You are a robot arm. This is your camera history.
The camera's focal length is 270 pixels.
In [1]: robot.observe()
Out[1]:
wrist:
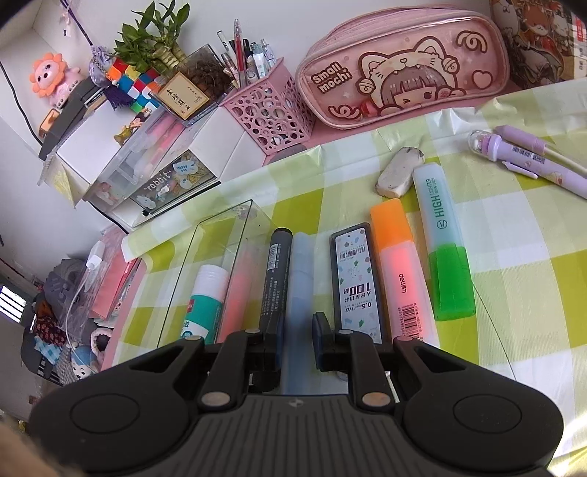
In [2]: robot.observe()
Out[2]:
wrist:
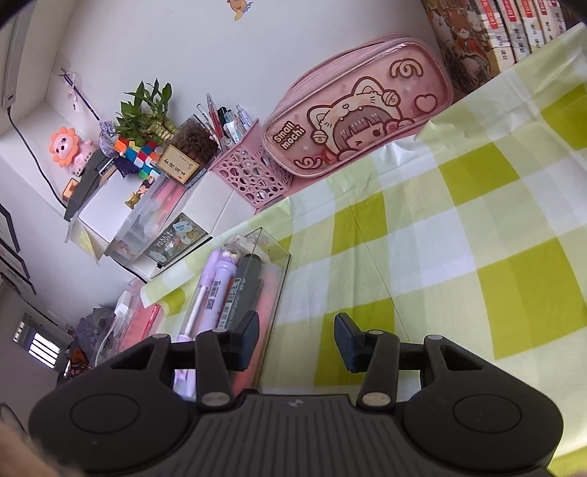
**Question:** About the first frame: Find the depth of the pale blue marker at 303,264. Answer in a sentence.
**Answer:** The camera is separated from the pale blue marker at 303,264 by 17.8 cm.

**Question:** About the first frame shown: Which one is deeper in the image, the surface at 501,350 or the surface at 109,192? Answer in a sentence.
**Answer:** Of the surface at 109,192 and the surface at 501,350, the camera is farther from the surface at 109,192.

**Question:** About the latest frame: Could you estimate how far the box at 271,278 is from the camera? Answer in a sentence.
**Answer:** Seen from the camera, the box at 271,278 lies at a depth of 24.3 cm.

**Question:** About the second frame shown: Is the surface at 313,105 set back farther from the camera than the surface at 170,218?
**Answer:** No

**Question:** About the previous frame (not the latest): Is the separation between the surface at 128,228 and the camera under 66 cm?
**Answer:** Yes

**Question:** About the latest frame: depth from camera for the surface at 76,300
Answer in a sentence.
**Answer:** The estimated depth of the surface at 76,300 from the camera is 123.7 cm.

